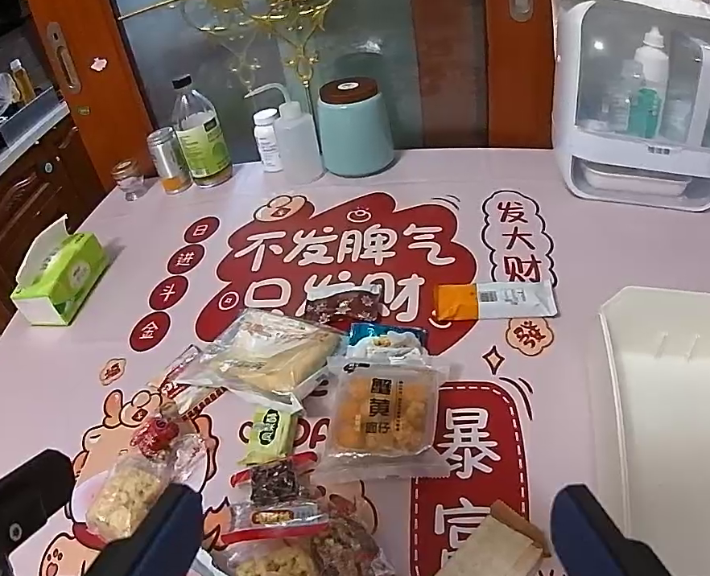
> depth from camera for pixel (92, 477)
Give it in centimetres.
41.9 centimetres
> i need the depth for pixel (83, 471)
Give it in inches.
16.8 inches
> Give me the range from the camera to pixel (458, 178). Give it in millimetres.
707 millimetres
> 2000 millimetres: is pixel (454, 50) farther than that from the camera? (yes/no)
no
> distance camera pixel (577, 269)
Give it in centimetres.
53.2 centimetres
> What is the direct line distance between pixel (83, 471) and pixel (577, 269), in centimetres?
58.8 centimetres
